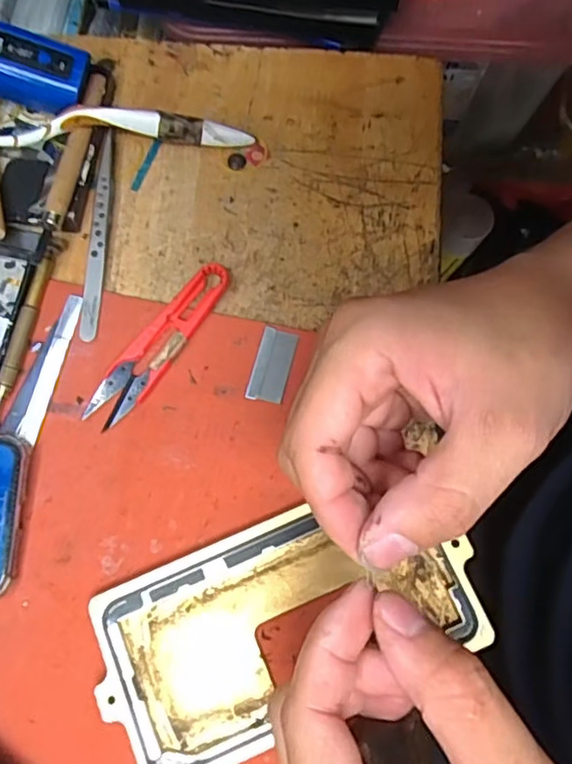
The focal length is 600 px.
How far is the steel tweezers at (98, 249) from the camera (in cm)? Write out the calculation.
Edges: (110, 132), (87, 343)
True size across the view ≈ 11.4 cm
Size in the image = √((110 - 87)² + (343 - 132)²) = 212 px
Depth = focal length · true size / size in the image = 600 · 11.4 / 212 = 32.3 cm
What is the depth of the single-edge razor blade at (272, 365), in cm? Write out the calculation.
Edges: (282, 330), (262, 402)
True size across the view ≈ 3.8 cm
Size in the image = √((282 - 262)² + (402 - 330)²) = 75 px
Depth = focal length · true size / size in the image = 600 · 3.8 / 75 = 30.4 cm
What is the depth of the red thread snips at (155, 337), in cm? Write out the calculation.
Edges: (214, 263), (86, 419)
True size across the view ≈ 10.3 cm
Size in the image = √((214 - 86)² + (419 - 263)²) = 202 px
Depth = focal length · true size / size in the image = 600 · 10.3 / 202 = 30.6 cm
